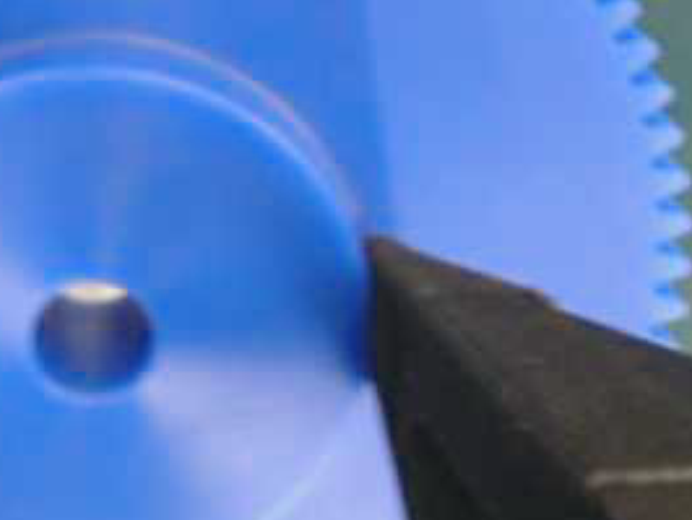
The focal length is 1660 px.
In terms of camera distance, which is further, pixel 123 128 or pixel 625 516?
pixel 123 128

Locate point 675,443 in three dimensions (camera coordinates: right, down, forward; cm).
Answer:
(2.0, 1.1, 10.8)

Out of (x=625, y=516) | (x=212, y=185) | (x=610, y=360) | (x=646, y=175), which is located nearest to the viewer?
(x=625, y=516)

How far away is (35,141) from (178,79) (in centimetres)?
1.3

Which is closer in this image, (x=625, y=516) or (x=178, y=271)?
(x=625, y=516)

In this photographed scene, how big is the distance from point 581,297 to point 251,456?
0.124 ft

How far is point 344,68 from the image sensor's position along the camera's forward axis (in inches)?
6.07

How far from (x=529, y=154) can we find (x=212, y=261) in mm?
35

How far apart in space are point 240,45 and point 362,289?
0.025 m

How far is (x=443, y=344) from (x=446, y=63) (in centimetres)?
3.4

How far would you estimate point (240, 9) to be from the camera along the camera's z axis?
0.151 m

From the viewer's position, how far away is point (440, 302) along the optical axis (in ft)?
0.451

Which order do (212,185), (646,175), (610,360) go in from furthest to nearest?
(646,175) → (212,185) → (610,360)

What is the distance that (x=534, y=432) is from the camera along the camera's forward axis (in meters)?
0.112

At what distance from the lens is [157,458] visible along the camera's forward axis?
151 mm

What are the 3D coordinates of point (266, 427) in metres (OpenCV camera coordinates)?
(-0.007, 0.015, 0.151)

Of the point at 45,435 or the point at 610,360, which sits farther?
the point at 45,435

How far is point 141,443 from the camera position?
0.492ft

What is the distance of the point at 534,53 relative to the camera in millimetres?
157

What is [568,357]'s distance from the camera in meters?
0.122

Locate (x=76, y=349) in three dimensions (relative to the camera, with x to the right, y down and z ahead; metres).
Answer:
(-0.025, 0.008, 0.152)

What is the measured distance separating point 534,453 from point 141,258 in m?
0.046

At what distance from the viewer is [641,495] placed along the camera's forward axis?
9.8 centimetres
